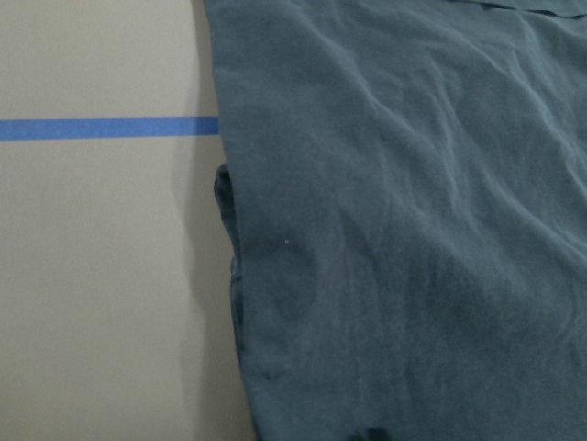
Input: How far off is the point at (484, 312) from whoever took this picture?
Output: About 18.6 centimeters
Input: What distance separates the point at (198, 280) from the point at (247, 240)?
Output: About 2.5 centimeters
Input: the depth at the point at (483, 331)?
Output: About 18.5 centimeters
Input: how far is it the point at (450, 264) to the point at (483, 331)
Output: About 3.2 centimeters
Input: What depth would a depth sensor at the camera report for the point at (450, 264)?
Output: About 18.6 centimeters
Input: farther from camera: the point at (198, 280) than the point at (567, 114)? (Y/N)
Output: N
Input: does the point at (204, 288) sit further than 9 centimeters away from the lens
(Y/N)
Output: Y
